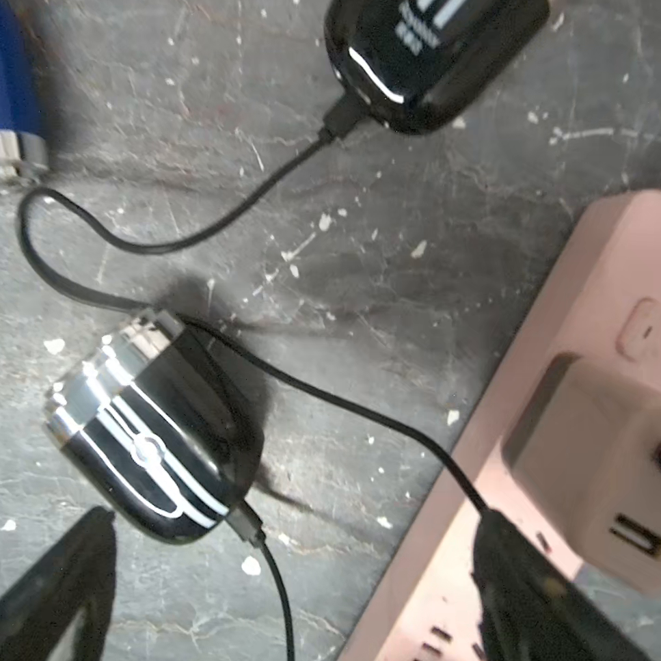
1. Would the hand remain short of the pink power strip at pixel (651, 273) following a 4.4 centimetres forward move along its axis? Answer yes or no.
Yes.
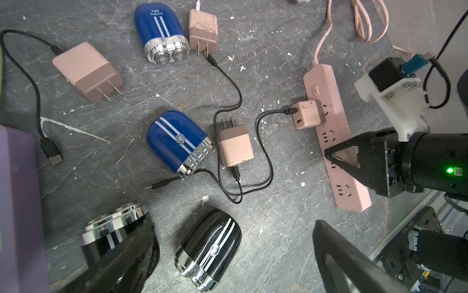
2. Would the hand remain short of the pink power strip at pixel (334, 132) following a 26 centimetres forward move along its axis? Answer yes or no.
No.
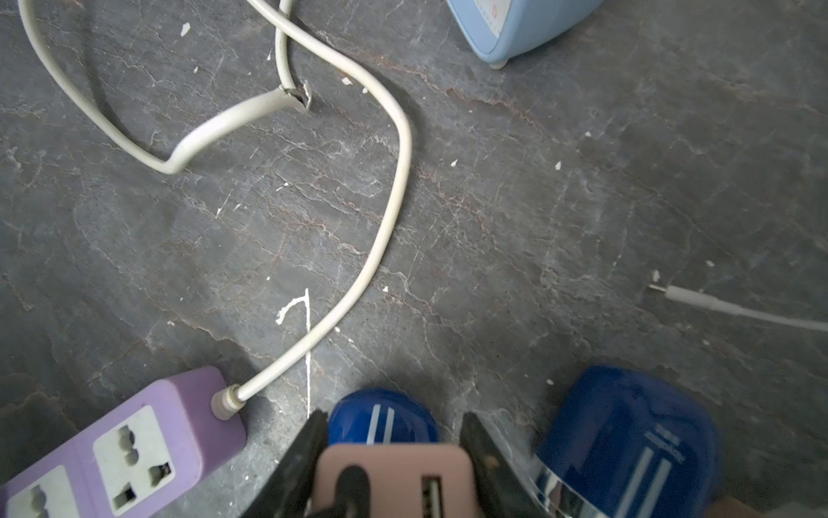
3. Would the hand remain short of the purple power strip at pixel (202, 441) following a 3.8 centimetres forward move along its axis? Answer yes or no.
No.
